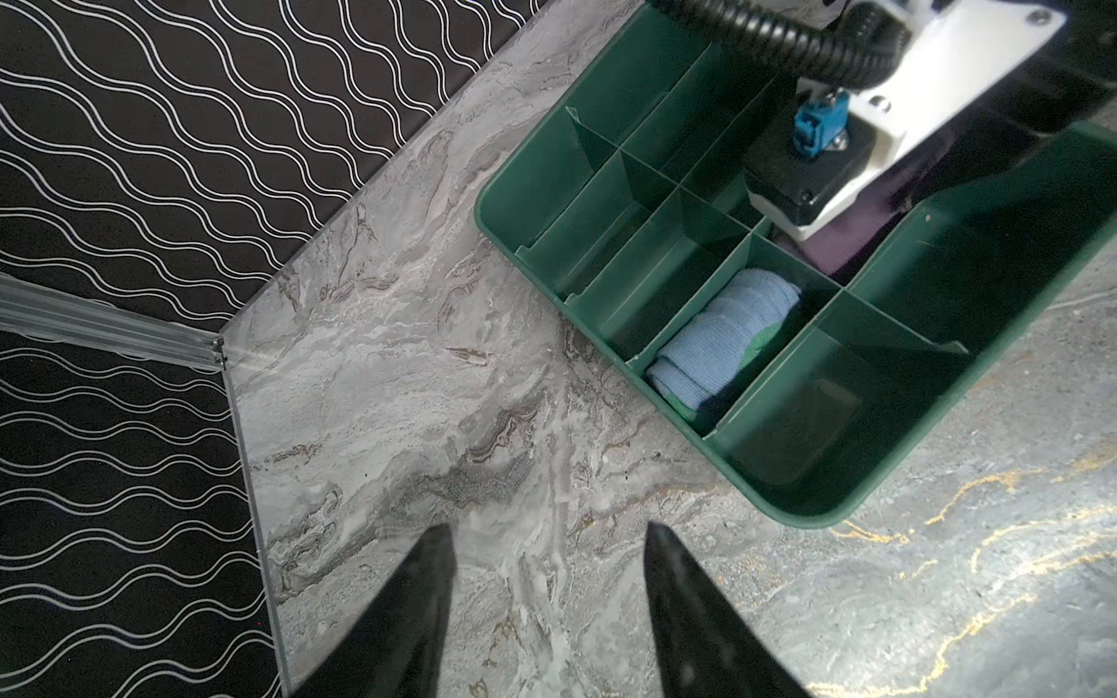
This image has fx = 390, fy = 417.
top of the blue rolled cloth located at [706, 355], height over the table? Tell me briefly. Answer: It reaches 0.065 metres.
